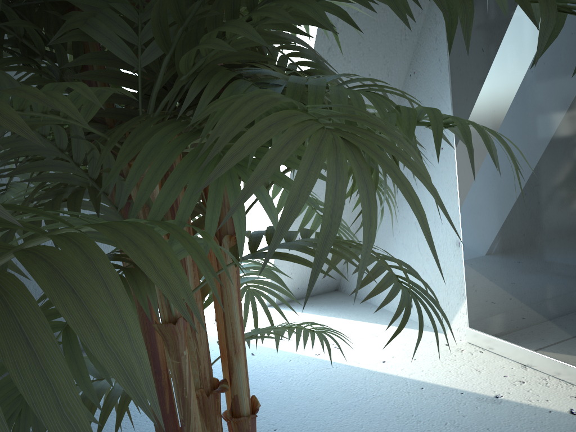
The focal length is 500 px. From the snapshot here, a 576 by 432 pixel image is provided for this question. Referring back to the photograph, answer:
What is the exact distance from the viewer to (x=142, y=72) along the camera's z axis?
0.50 m

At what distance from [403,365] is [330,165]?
5.53 ft

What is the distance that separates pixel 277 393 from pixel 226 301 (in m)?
1.20

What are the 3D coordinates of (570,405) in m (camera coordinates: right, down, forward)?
(0.78, 0.53, 1.38)

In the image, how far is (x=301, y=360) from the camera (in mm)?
1897

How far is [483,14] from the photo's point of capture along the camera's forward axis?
1598mm

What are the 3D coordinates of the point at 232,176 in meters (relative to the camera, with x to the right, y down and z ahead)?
(-0.04, -0.03, 0.37)

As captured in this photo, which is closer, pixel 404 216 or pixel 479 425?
pixel 479 425

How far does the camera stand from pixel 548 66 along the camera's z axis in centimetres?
141

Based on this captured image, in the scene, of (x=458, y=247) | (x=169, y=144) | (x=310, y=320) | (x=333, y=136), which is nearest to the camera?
(x=333, y=136)

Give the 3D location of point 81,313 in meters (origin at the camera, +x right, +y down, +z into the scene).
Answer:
(-0.08, 0.04, 0.19)

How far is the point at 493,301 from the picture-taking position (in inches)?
68.6

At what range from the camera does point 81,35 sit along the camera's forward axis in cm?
45

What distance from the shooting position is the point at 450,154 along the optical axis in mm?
1828

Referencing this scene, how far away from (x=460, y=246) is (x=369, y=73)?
74 centimetres

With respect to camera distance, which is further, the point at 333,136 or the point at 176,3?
the point at 176,3

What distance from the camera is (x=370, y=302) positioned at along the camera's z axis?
8.23ft

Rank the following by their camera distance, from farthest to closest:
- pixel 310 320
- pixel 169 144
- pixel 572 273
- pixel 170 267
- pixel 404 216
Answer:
pixel 310 320
pixel 404 216
pixel 572 273
pixel 169 144
pixel 170 267

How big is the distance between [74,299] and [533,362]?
1.73 metres

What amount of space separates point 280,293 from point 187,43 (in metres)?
2.28

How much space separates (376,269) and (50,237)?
525mm

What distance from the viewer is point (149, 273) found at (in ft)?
0.75

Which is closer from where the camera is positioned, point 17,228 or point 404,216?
point 17,228
